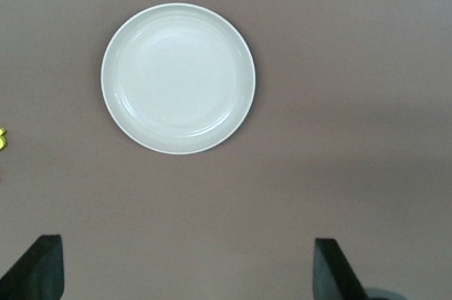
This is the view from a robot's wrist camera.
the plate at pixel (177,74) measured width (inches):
8
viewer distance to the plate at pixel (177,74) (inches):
22
